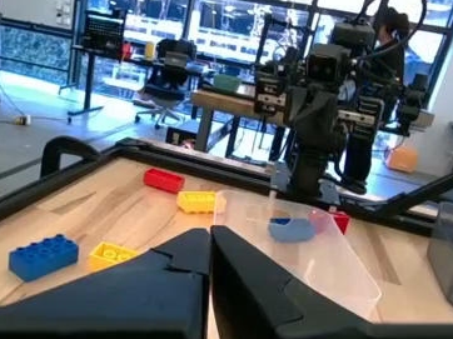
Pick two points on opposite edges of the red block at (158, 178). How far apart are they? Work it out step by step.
Actual size ≈ 7.1 cm
Edges: (144, 174), (182, 187)
Apparent size = √((182 − 144)² + (187 − 174)²) = 40 px
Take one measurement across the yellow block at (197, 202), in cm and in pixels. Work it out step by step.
Actual size ≈ 5.8 cm
Edges: (178, 202), (214, 202)
Apparent size = 214 − 178 = 36 px
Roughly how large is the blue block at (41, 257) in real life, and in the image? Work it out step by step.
Actual size ≈ 6.8 cm
Edges: (12, 270), (74, 244)
Apparent size = √((74 − 12)² + (270 − 244)²) = 67 px
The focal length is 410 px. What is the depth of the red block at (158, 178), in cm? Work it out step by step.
Depth = focal length × actual size / apparent size = 410 × 7.1 / 40 = 72.8 cm
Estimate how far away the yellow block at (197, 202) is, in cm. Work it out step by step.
Depth = focal length × actual size / apparent size = 410 × 5.8 / 36 = 66.1 cm
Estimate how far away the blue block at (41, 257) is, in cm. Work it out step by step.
Depth = focal length × actual size / apparent size = 410 × 6.8 / 67 = 41.6 cm
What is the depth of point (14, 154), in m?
3.097
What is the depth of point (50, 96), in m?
4.761
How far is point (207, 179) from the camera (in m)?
0.786
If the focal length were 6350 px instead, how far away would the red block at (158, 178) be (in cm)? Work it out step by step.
Depth = focal length × actual size / apparent size = 6350 × 7.1 / 40 = 1127.1 cm
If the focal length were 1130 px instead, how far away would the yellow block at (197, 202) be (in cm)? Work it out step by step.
Depth = focal length × actual size / apparent size = 1130 × 5.8 / 36 = 182.1 cm
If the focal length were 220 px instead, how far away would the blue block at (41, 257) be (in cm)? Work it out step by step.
Depth = focal length × actual size / apparent size = 220 × 6.8 / 67 = 22.3 cm
